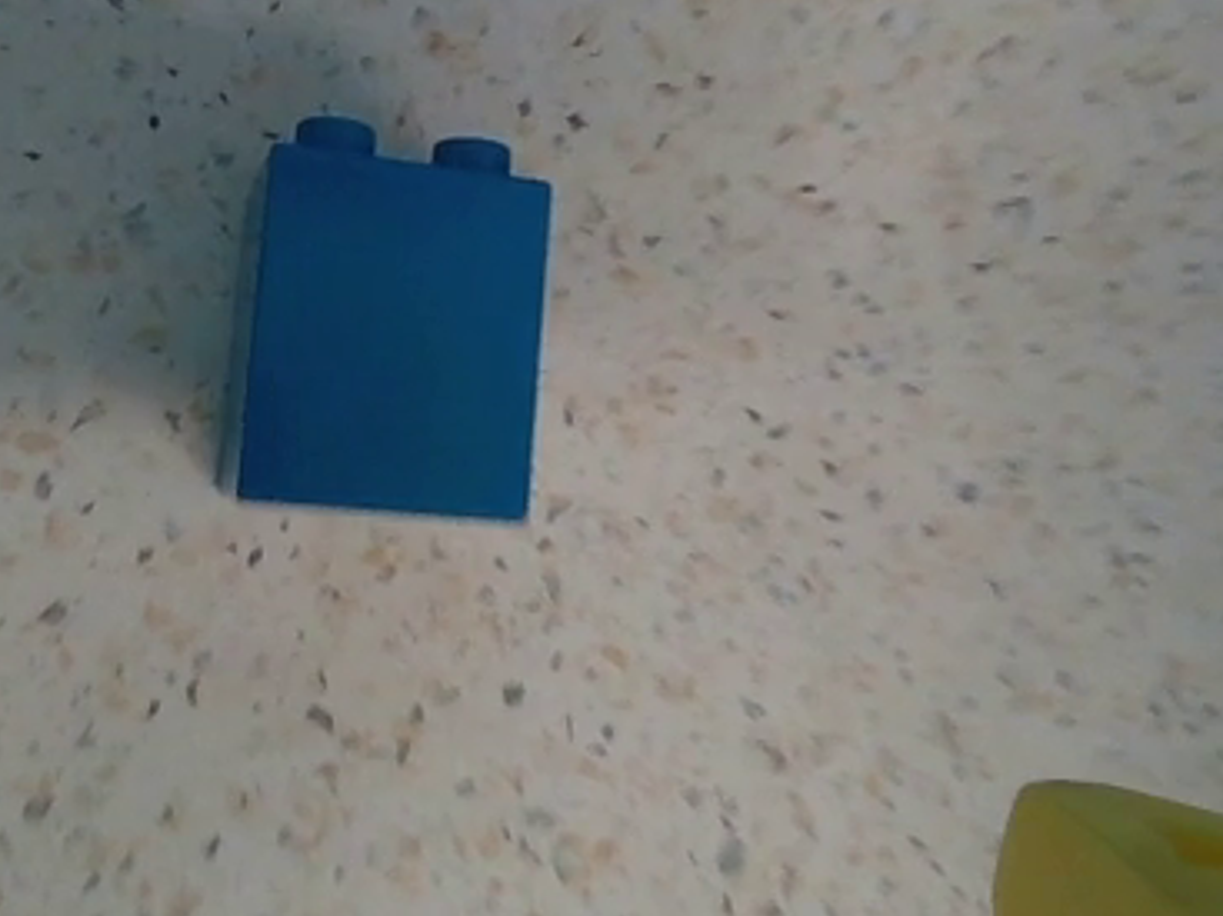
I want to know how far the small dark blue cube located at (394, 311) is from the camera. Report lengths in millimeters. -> It's about 139 mm away.
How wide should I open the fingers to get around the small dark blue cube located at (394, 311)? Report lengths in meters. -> Approximately 0.032 m.
